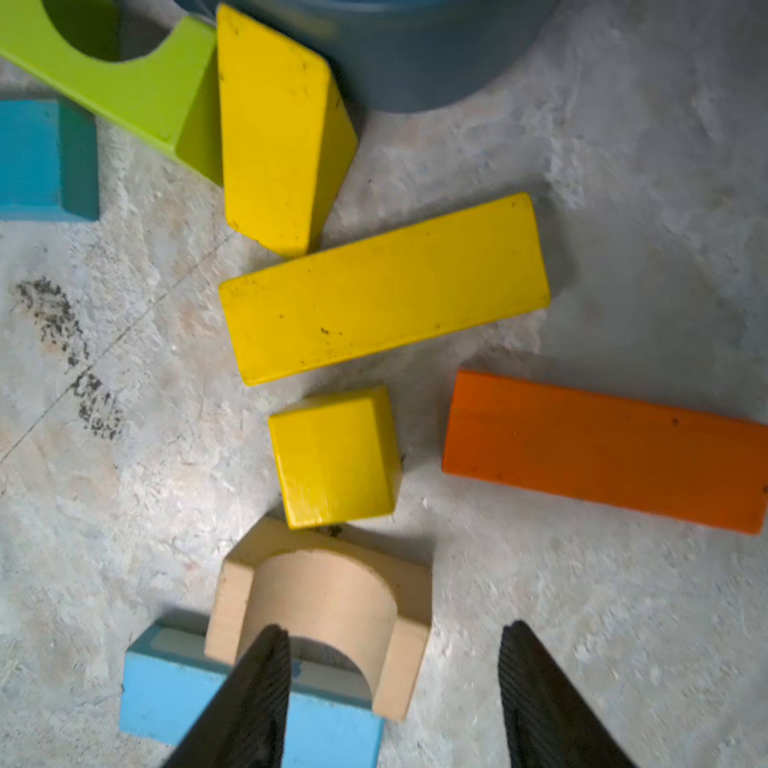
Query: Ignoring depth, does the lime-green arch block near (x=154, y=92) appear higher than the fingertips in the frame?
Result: Yes.
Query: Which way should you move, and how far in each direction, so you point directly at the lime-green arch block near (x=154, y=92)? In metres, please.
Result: Correction is 0.057 metres to the left and 0.101 metres up.
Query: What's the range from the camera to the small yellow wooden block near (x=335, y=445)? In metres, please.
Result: That's 0.117 metres.
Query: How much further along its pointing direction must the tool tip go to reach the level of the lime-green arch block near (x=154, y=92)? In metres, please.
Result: I'd say 0.067 metres.
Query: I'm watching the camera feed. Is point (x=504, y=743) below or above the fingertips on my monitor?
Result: In the picture, point (x=504, y=743) is below the fingertips.
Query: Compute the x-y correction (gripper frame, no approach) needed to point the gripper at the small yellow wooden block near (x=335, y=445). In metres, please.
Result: The alignment correction needed for the small yellow wooden block near (x=335, y=445) in the gripper's own frame is 0.012 metres to the left and 0.025 metres up.
